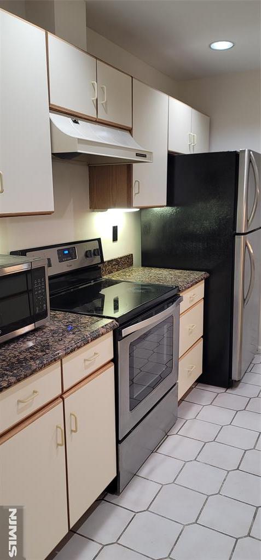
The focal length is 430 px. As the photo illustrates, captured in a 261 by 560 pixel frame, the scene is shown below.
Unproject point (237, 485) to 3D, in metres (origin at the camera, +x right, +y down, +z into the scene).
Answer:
(0.53, 1.02, 2.12)

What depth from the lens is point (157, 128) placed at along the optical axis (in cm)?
279

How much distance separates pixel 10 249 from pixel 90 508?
49.4 inches

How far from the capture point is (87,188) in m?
2.63

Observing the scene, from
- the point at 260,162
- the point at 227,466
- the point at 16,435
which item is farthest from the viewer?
the point at 260,162

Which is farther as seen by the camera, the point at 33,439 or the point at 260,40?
the point at 260,40

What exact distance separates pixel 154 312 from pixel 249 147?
222 cm

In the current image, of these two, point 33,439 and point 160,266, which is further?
point 160,266

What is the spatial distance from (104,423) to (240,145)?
2.81 metres

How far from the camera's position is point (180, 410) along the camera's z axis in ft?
9.35

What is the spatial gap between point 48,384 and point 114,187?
4.75 feet

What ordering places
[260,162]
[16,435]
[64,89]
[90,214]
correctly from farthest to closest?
[260,162] → [90,214] → [64,89] → [16,435]

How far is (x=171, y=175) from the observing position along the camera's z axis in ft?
10.2

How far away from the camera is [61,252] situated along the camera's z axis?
238 centimetres

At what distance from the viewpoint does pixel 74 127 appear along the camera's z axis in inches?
75.5

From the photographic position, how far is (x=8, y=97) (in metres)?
1.61

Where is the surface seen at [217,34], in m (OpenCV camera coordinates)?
(0.55, -1.56, 2.74)

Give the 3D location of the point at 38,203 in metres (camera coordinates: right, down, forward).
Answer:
(-0.39, -0.32, 1.80)

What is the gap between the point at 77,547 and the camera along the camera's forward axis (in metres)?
1.76

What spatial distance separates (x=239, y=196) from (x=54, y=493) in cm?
215

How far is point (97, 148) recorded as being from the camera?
73.6 inches

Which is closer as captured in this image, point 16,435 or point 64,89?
point 16,435

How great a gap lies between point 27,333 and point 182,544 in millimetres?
1076
